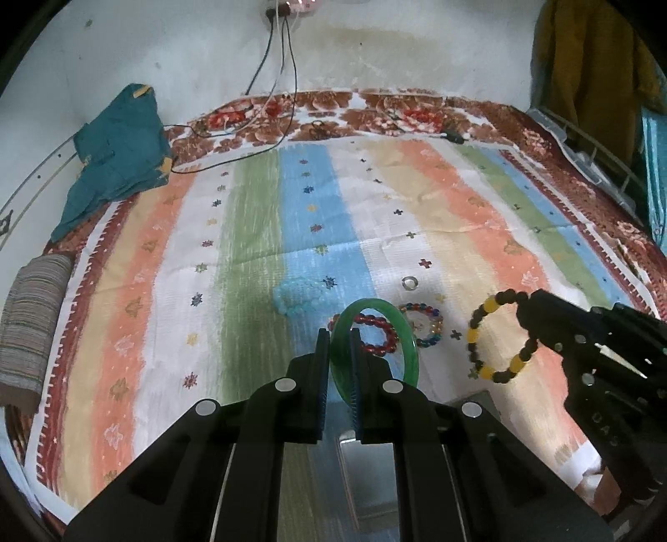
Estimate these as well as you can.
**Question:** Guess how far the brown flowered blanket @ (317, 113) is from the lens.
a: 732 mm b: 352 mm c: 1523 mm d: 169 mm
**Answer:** a

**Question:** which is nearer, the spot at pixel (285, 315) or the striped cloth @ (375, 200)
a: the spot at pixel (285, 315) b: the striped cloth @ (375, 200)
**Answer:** a

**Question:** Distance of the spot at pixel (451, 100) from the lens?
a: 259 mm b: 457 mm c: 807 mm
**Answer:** c

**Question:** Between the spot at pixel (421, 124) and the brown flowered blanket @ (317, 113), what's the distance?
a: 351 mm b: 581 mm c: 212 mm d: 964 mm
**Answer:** a

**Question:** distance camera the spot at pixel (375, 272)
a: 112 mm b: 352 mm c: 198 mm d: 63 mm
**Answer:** b

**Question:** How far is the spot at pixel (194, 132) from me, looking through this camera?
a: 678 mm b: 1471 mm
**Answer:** a

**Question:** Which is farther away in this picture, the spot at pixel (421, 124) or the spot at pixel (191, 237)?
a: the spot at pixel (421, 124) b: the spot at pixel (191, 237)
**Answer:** a

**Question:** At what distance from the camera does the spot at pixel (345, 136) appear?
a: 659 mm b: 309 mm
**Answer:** a

